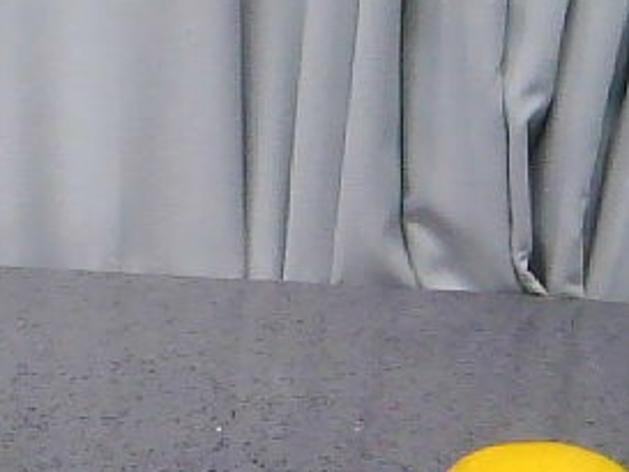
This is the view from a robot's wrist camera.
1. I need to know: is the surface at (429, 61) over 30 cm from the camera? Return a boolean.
true
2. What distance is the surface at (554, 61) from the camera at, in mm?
713 mm
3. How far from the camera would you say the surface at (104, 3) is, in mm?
693 mm
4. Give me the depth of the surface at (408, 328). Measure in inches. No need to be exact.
28 in
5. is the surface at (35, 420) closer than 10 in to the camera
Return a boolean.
false
